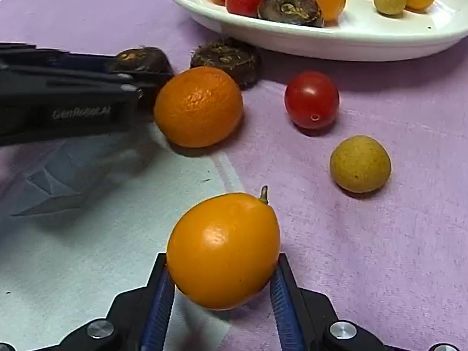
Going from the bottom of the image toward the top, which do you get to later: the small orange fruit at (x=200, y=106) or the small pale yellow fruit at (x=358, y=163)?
The small orange fruit.
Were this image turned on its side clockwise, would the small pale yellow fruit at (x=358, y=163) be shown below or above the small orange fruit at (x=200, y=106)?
Below.
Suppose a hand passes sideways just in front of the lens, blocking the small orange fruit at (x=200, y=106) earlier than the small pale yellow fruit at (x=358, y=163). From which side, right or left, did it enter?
Left.
